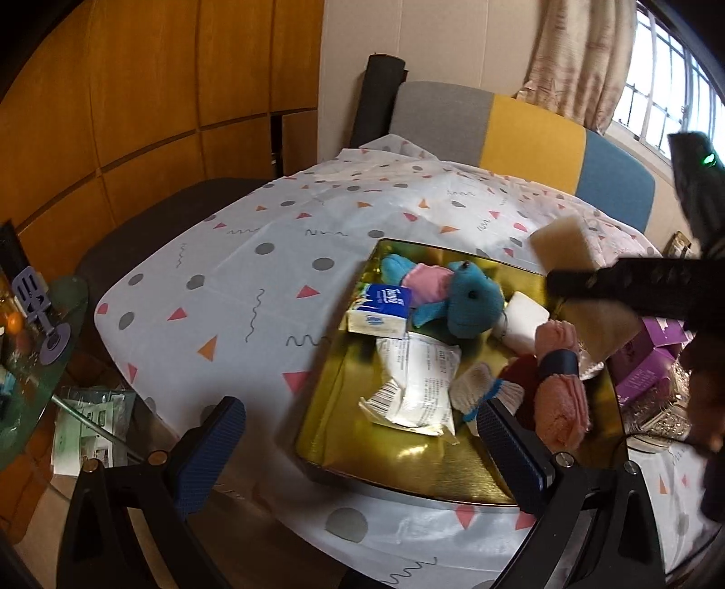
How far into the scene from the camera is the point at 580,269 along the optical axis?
14.5 centimetres

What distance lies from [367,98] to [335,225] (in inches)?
36.97

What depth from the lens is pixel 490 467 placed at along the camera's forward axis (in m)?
0.189

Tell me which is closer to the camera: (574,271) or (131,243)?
(574,271)

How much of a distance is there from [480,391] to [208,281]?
35.7cm

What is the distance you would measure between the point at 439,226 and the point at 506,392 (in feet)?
1.155

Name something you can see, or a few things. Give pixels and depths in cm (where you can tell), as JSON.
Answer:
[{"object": "white sponge", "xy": [525, 317], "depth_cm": 28.8}, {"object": "blue tissue pack", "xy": [384, 301], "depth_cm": 26.2}, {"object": "shiny silver box", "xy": [661, 417]}, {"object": "rolled pink cloth", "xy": [560, 389], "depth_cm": 16.3}, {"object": "white packet", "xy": [417, 384], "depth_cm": 20.9}, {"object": "white sock", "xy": [476, 389], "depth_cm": 19.5}]

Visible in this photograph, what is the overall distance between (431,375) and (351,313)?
0.090 m

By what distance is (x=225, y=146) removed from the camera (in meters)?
0.817

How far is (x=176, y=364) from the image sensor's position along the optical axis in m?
0.248

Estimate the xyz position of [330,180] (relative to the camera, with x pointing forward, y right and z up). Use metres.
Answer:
(0.658, -0.077, 0.352)

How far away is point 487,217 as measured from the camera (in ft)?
1.679

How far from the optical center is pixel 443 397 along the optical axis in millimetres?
203

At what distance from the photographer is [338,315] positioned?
1.026 ft

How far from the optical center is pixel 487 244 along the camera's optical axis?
0.439 m

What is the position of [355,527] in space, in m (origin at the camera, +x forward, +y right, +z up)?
(0.161, -0.004, -0.154)

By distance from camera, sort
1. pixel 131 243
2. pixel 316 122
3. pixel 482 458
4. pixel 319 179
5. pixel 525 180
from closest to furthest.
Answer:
1. pixel 482 458
2. pixel 131 243
3. pixel 319 179
4. pixel 525 180
5. pixel 316 122

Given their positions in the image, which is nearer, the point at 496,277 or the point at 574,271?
the point at 574,271
